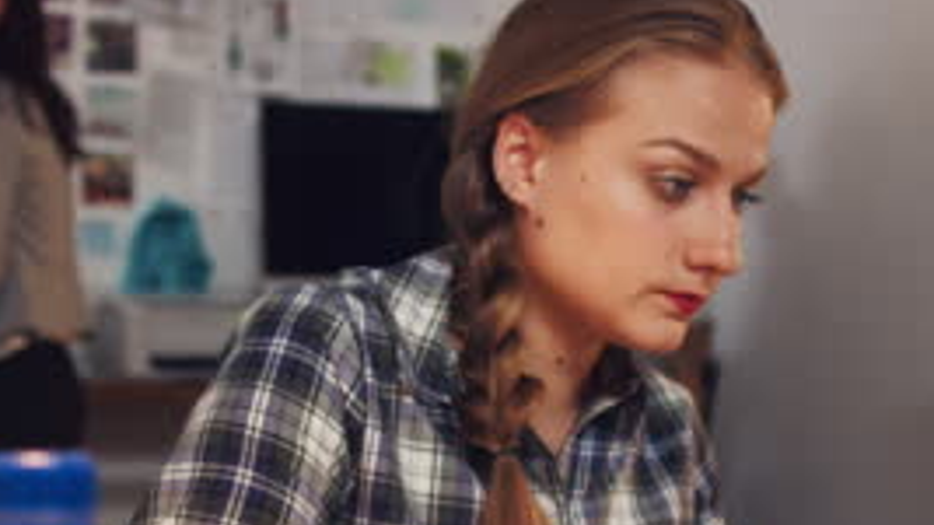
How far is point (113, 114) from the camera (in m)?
3.549
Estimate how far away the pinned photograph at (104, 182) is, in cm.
354.5
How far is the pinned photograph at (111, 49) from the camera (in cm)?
355.7
